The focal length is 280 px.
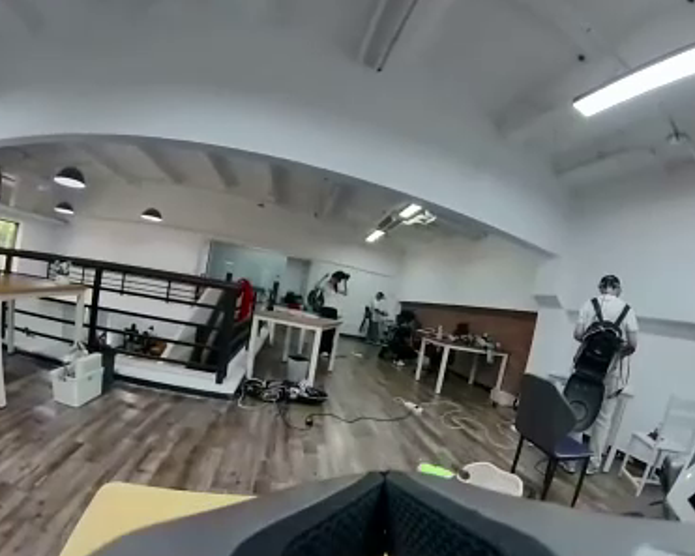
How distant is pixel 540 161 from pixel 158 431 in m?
5.058

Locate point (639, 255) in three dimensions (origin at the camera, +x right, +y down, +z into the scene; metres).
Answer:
(3.282, -0.442, 2.290)

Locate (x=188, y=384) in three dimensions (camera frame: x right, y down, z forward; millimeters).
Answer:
(-1515, 933, 2380)

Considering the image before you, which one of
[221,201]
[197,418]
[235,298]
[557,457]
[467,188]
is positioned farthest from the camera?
[221,201]

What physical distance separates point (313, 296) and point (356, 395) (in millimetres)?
2647

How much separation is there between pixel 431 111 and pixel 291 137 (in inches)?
63.55

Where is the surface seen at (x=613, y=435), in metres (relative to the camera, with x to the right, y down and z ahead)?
(2.638, 1.458, 1.778)

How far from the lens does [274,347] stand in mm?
5233

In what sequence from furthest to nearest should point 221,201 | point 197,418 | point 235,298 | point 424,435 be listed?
point 221,201 > point 235,298 > point 424,435 > point 197,418

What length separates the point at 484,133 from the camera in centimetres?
319.0

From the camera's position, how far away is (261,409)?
2303mm

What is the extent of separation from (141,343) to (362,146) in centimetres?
323.5

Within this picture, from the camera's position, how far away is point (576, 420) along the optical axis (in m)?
1.118

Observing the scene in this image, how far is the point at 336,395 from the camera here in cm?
303.4

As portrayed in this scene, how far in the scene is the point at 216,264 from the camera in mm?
5757

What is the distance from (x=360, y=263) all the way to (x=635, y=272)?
4.892m

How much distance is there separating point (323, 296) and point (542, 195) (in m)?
4.037

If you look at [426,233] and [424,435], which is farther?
[426,233]

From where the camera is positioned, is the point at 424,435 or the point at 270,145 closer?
the point at 424,435

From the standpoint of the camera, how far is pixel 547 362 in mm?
3125

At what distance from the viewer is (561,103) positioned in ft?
7.909

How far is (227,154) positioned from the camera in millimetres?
2785

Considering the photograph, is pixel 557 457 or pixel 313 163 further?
pixel 313 163
